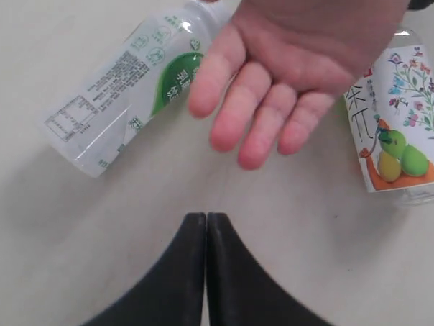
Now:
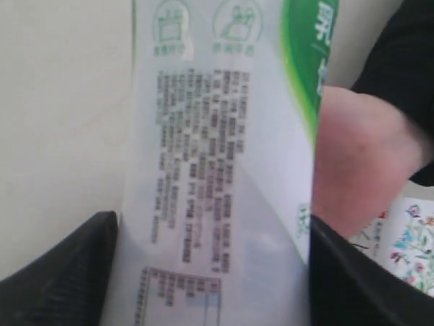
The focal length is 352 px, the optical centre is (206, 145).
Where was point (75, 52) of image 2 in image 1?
[38, 36]
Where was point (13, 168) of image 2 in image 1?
[16, 159]
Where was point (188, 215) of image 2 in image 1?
moved
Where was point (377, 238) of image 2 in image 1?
[371, 96]
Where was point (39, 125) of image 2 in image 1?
[27, 113]
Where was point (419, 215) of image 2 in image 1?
[399, 61]
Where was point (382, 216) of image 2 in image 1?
[368, 75]
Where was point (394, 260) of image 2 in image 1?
[392, 108]
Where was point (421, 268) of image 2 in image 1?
[419, 106]
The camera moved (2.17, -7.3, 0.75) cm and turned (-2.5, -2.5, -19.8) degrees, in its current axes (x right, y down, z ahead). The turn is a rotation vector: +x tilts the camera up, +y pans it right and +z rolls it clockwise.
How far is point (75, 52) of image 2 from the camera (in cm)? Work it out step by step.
Same point in image 1: (38, 36)
Lens distortion: small
Without the rotation = (38, 36) rotated by (2.5, 2.5, 19.8) degrees = (102, -27)
Disparity in y = -27 - 52 = -79 px
Pixels from centre = -27 - 145 = -172 px
Depth = (focal length * move down - pixels from centre * move ahead) / disparity = (352 * (-7.3) - (-172) * 0.75) / (-79) = (-2569.6 - (-129)) / (-79) = -2440.6 / (-79) = 30.9 cm
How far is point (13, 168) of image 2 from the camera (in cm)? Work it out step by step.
Same point in image 1: (16, 159)
Lens distortion: small
Without the rotation = (16, 159) rotated by (2.5, 2.5, 19.8) degrees = (43, 82)
Disparity in y = 82 - 168 = -86 px
Pixels from centre = 82 - 145 = -63 px
Depth = (focal length * move down - pixels from centre * move ahead) / disparity = (352 * (-7.3) - (-63) * 0.75) / (-86) = (-2569.6 - (-47.25)) / (-86) = -2522.35 / (-86) = 29.3 cm
